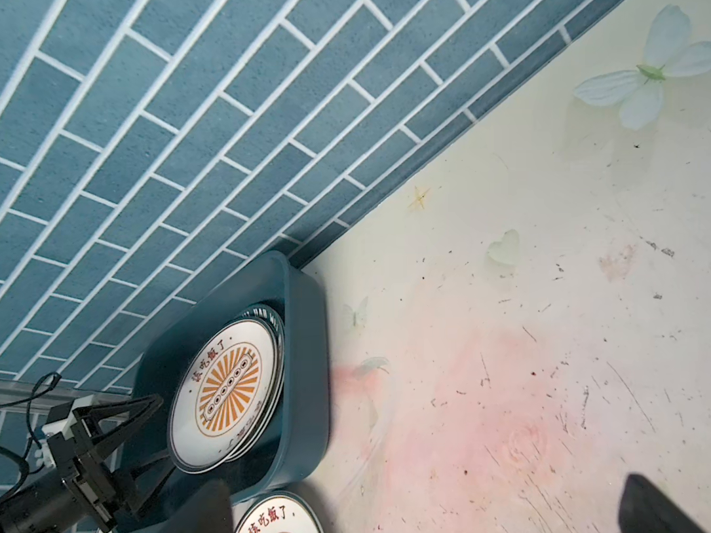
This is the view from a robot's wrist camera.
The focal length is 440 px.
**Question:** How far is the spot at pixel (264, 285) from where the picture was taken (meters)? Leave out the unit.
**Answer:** 0.608

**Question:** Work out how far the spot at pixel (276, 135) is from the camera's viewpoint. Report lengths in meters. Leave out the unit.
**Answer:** 0.492

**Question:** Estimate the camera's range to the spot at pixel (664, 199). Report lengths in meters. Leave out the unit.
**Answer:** 0.310

